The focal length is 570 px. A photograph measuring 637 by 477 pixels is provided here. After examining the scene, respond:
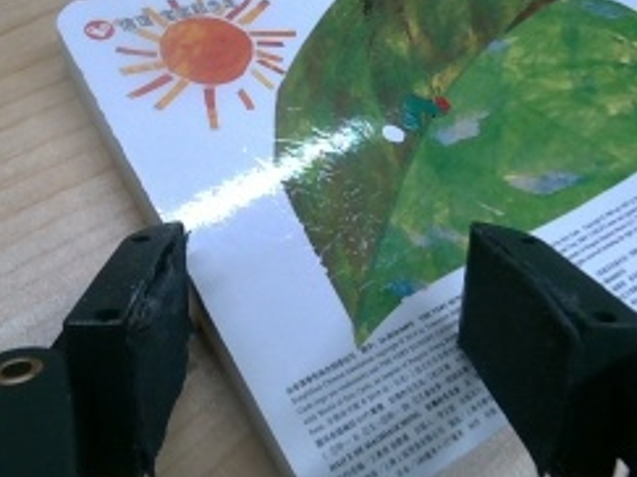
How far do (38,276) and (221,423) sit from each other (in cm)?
4.7

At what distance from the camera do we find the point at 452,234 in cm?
11.4

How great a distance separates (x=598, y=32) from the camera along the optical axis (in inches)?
6.84

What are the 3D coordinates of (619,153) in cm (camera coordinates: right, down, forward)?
(7.3, -2.1, 14.5)

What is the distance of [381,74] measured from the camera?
14.1 centimetres

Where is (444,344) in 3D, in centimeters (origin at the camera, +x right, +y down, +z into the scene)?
(2.1, 1.8, 10.0)

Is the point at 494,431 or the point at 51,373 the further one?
the point at 494,431

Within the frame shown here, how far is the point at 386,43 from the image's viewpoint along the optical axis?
5.91 inches

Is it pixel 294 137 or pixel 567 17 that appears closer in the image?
pixel 294 137

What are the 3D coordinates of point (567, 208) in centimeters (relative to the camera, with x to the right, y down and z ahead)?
(5.4, -0.7, 12.8)

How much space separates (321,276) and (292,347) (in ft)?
0.046

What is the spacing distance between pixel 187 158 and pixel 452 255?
5.4 centimetres

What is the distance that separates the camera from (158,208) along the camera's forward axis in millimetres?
101

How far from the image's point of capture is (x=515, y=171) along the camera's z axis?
0.131m

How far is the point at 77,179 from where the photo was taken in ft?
0.401

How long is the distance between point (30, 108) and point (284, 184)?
6.6 cm

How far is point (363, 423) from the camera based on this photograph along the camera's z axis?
0.298 feet

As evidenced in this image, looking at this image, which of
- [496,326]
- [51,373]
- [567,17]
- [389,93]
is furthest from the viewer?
[567,17]

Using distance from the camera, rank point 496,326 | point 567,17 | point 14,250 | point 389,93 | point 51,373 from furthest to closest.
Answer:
point 567,17
point 389,93
point 14,250
point 496,326
point 51,373

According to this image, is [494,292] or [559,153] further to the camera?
[559,153]

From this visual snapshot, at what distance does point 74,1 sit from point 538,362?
0.475 ft

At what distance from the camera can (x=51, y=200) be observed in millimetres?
118

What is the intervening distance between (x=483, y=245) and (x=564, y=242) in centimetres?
4.0
